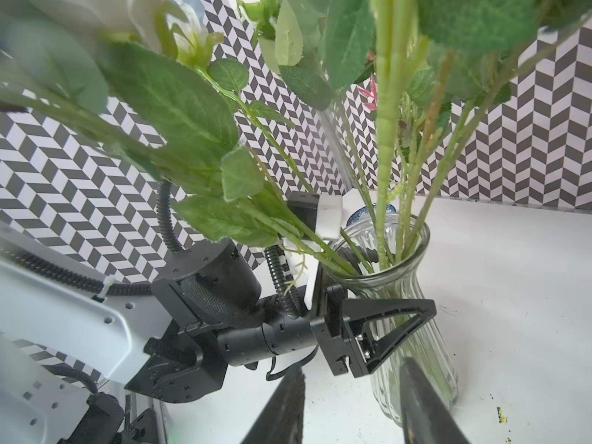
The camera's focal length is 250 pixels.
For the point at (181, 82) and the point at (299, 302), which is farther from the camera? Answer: the point at (299, 302)
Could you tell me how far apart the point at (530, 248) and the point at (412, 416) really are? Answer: approximately 49.2 centimeters
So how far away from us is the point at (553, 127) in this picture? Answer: approximately 35.9 centimeters
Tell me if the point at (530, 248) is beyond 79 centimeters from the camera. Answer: no
